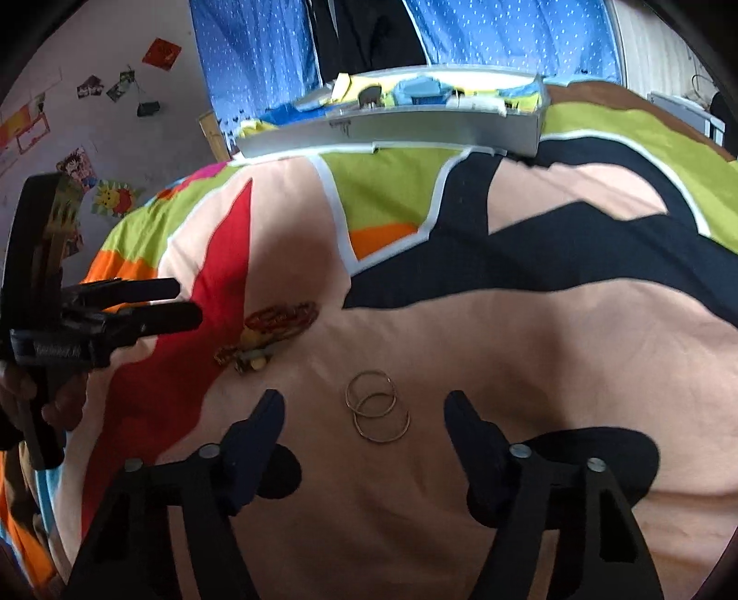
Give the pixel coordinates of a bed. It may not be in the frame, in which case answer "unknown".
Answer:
(530, 346)
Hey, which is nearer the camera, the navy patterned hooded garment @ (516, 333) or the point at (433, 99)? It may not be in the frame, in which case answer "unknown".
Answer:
unknown
